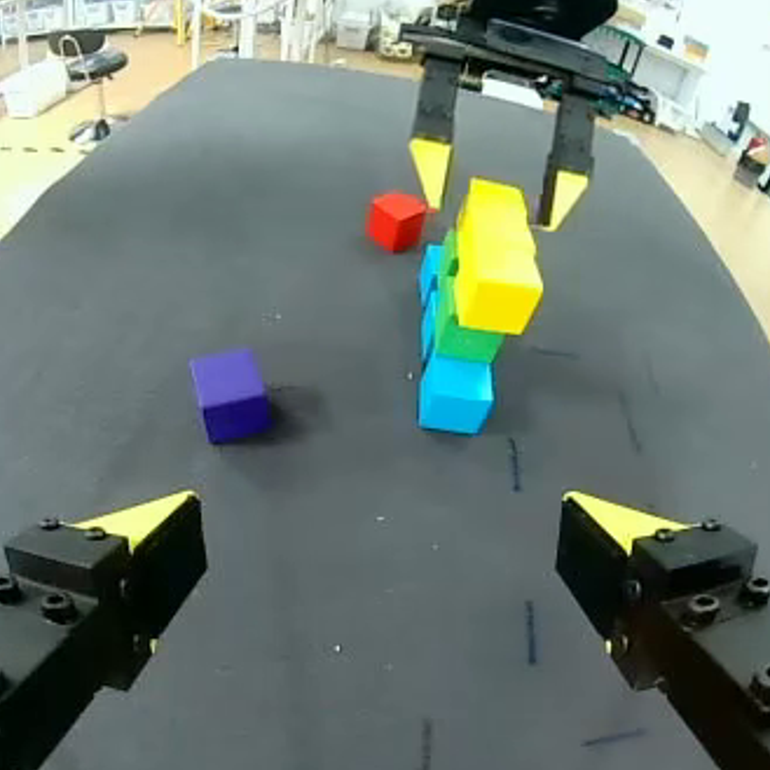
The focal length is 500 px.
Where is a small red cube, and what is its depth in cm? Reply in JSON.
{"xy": [396, 216], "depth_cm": 34.1}
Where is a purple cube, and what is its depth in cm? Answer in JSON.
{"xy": [230, 389], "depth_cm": 21.0}
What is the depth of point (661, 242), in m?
0.459
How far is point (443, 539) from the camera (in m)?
0.208
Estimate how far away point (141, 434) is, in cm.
21.5
